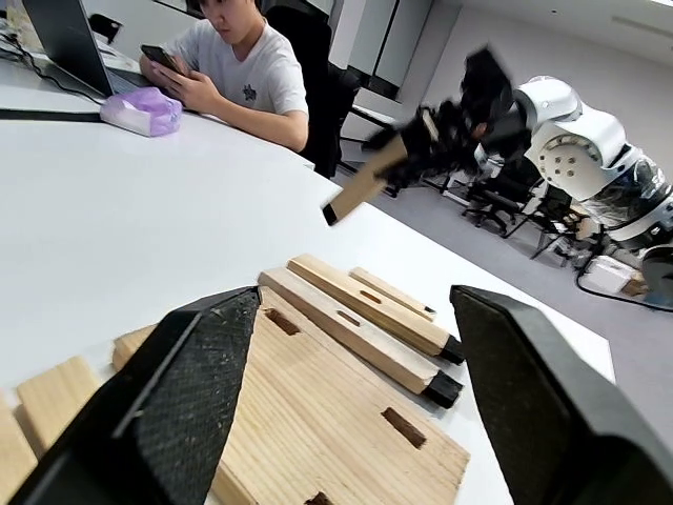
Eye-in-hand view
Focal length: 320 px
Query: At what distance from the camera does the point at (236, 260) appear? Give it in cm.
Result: 38 cm.
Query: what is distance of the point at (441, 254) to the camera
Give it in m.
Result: 0.64 m.
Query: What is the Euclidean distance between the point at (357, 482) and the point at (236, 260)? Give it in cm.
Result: 27 cm.
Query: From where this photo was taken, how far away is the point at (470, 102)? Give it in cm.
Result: 25 cm.
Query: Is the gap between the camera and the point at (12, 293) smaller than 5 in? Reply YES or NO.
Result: NO.
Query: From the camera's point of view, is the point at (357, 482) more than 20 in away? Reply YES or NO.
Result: NO.
